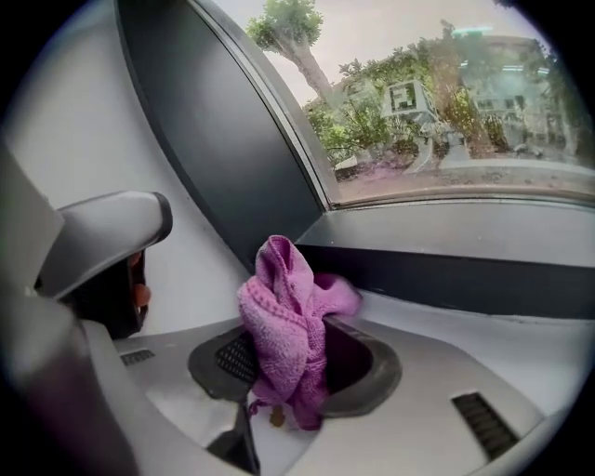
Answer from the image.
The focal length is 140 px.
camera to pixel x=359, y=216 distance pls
13 cm

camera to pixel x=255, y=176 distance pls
12 cm

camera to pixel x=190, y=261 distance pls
12 cm

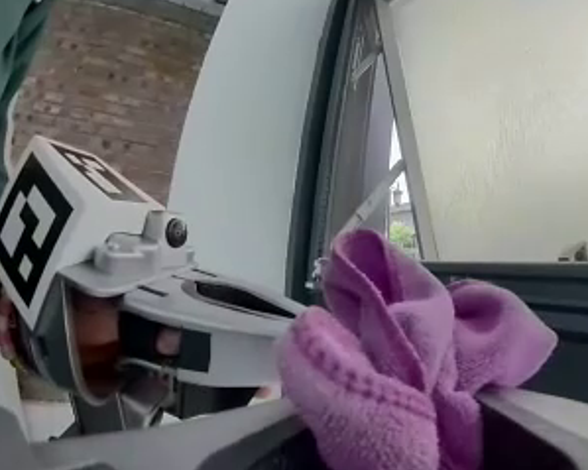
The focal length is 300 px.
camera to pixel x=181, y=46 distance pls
171 cm

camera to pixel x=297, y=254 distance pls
64 cm

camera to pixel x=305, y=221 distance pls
65 cm

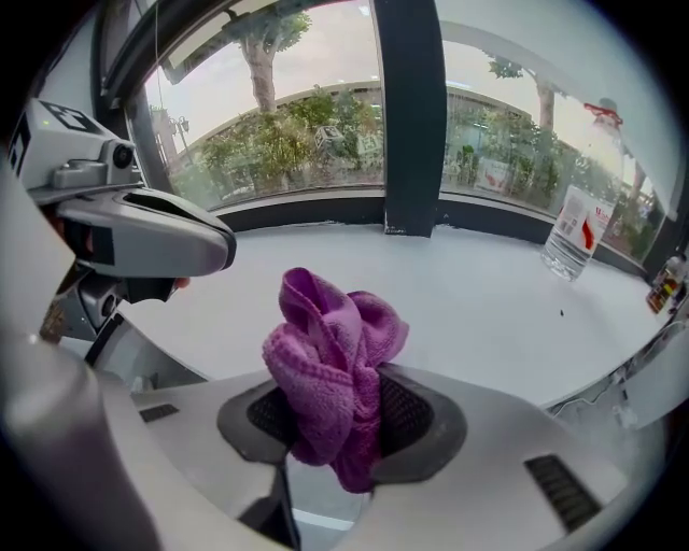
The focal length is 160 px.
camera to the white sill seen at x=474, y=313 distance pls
14 cm

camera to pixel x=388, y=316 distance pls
10 cm

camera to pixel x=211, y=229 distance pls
7 cm

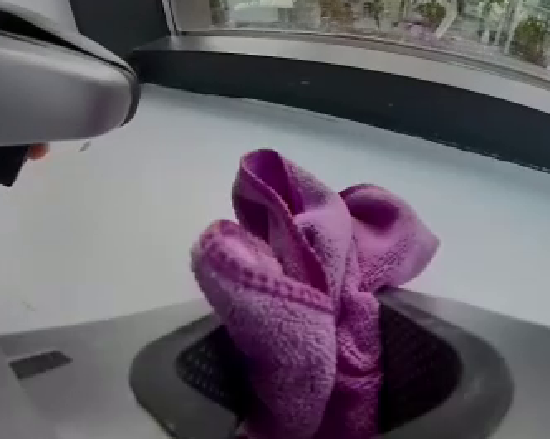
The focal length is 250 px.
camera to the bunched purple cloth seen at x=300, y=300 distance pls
8 cm

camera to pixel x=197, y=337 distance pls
8 cm

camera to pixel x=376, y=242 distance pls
10 cm

